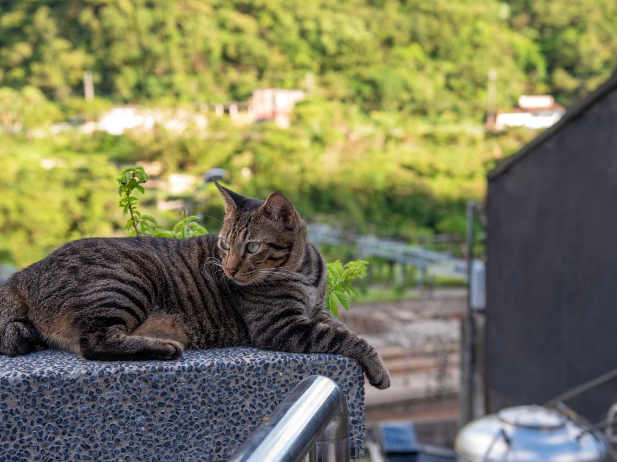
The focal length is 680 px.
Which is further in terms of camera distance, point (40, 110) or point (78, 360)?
point (40, 110)

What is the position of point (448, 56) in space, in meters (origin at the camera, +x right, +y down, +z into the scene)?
(6.89, -8.61, 33.35)

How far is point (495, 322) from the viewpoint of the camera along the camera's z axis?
7611 mm

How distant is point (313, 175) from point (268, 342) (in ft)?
77.8

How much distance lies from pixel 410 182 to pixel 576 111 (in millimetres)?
20738

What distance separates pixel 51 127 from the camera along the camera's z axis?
22.4 m

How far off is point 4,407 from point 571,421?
12.6 feet

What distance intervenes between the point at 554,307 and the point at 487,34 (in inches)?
1177

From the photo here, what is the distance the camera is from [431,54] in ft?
109

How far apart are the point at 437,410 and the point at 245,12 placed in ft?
73.9

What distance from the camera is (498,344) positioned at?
7.54m

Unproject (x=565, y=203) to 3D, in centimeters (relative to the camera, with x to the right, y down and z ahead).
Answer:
(241, -26, 635)

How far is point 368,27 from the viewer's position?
31.6 m

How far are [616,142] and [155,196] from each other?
53.6 ft

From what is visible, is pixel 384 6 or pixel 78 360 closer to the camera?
pixel 78 360

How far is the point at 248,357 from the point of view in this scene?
1228 mm

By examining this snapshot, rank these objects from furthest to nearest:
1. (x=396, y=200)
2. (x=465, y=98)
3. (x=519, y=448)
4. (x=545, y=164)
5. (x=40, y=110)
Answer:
(x=465, y=98), (x=396, y=200), (x=40, y=110), (x=545, y=164), (x=519, y=448)

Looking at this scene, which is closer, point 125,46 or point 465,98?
point 125,46

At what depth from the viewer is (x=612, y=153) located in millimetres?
5676

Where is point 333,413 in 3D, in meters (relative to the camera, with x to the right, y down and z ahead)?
(0.03, 0.22, 0.80)

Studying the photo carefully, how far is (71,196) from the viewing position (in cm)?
1729

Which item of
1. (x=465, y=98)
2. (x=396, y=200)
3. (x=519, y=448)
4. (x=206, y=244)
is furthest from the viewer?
(x=465, y=98)

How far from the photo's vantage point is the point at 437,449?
629 cm
